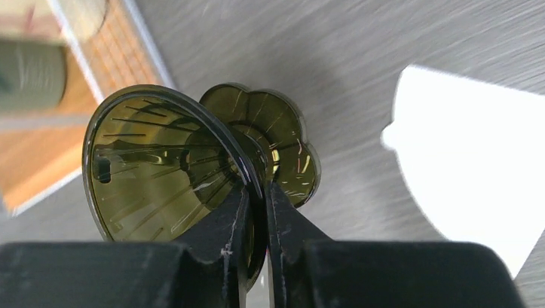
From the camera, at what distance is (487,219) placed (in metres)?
0.226

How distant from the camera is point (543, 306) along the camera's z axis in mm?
227

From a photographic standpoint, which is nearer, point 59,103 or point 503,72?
point 503,72

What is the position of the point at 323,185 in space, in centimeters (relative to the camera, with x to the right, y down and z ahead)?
(4.0, 2.5, 26.2)

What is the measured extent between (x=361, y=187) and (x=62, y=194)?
0.338m

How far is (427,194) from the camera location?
0.775ft

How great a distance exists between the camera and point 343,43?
233 millimetres

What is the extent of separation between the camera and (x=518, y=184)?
216 mm

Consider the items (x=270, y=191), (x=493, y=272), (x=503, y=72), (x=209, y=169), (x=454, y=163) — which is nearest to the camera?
(x=493, y=272)

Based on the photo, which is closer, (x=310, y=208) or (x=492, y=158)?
(x=492, y=158)

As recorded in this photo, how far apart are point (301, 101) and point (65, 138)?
0.255 m

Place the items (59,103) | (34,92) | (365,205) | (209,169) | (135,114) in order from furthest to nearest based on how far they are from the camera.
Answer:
(59,103) → (34,92) → (365,205) → (209,169) → (135,114)

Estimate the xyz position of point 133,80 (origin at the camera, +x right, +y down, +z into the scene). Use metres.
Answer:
(-0.125, -0.066, 0.288)

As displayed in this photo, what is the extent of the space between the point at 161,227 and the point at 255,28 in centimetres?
16.7

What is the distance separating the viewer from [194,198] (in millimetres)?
171

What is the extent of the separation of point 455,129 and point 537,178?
57mm

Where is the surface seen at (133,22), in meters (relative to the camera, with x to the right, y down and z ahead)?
(-0.122, -0.116, 0.279)

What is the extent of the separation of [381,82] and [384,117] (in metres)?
0.025

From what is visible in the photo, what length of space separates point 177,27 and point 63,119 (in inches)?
6.38

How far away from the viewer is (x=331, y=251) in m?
0.033

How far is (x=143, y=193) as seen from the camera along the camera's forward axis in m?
0.164

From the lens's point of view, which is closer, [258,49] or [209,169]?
[209,169]

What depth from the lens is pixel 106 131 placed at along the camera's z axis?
0.493ft
